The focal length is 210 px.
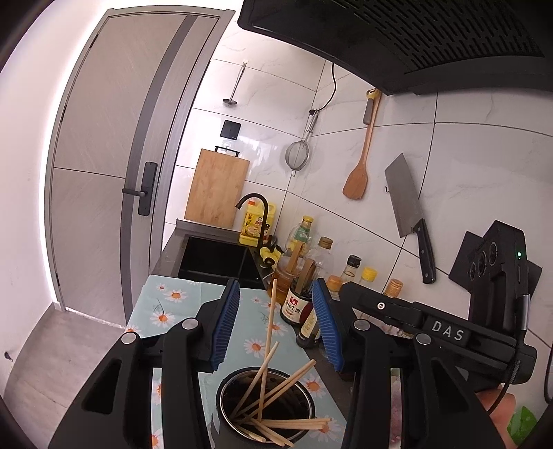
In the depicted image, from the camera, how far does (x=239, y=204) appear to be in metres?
0.886

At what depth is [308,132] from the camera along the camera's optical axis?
96.2 centimetres

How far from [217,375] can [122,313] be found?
125.5 centimetres

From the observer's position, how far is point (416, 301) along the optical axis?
342mm

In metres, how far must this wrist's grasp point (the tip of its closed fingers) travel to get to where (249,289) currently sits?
0.584

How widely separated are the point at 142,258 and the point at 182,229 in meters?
0.333

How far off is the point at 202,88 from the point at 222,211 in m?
0.658

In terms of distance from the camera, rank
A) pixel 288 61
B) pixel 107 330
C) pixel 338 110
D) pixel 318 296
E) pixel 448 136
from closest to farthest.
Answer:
pixel 318 296
pixel 448 136
pixel 338 110
pixel 288 61
pixel 107 330

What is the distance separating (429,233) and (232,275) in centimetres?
95.3

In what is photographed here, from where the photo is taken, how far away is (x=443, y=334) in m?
0.076

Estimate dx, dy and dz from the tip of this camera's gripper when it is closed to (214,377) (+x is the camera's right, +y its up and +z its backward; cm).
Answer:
(-12.1, -24.4, -19.4)

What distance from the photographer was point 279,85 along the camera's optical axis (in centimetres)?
93.2

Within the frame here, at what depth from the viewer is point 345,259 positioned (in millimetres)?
589

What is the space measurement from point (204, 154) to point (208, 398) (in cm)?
96.9

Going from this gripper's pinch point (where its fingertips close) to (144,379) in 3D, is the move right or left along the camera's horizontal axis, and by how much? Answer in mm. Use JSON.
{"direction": "left", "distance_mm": 54}

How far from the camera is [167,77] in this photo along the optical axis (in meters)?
0.773

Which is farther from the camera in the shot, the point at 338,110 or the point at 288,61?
the point at 288,61

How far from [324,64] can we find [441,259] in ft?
3.940

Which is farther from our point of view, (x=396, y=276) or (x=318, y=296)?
(x=396, y=276)

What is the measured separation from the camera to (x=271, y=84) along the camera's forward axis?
3.018 feet

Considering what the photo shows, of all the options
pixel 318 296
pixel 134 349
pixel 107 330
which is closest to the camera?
pixel 134 349

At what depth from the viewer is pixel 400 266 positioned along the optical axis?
0.401 meters

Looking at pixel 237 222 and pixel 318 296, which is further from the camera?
pixel 237 222

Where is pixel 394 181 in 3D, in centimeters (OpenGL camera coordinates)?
(27.3, 11.7, -44.0)

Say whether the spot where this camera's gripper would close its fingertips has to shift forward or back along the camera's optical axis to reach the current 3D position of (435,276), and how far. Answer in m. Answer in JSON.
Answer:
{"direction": "forward", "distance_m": 0.178}

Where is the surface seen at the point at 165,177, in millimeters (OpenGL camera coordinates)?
(-567, 271, -944)

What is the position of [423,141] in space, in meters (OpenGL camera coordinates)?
(0.331, 0.205, -0.370)
